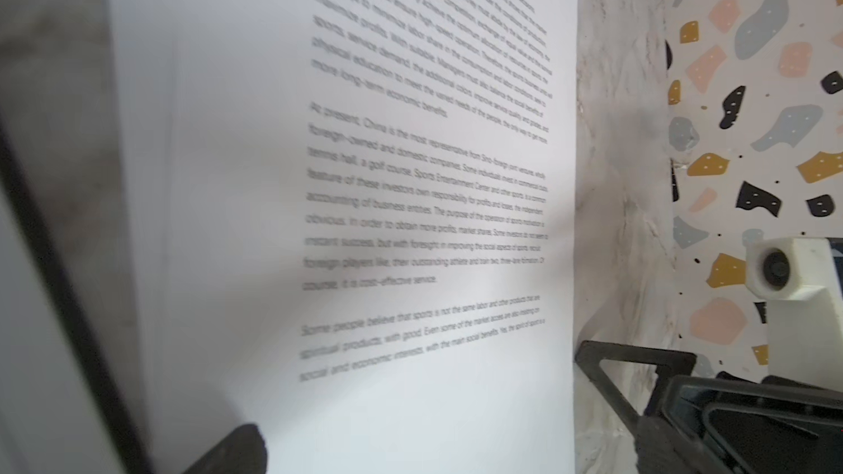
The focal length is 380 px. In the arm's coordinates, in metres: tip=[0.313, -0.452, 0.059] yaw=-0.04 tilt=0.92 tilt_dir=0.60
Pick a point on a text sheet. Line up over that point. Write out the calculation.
Text sheet: pixel (386, 170)
Spot straight below the gripper: (349, 402)
Offset right in the image ≈ 0.013 m
Offset up in the image ≈ 0.073 m
Image right, in the arm's axes = (cos(yaw), sin(yaw)) = (cos(-0.04), sin(-0.04)) = (0.999, -0.040)
Image up, in the arm's axes = (-sin(yaw), cos(yaw)) = (0.040, 0.999)
Move = offset right × image right + offset up × image up = 0.013 × (0.999, -0.040) + 0.073 × (0.040, 0.999) = (0.016, 0.072) m
Target = tip + move = (0.313, -0.452) + (0.016, 0.072) = (0.329, -0.380) m
Length of the move = √(0.016² + 0.072²) = 0.074 m
Lined up already (within 0.02 m)? 0.074 ≥ 0.02, so no
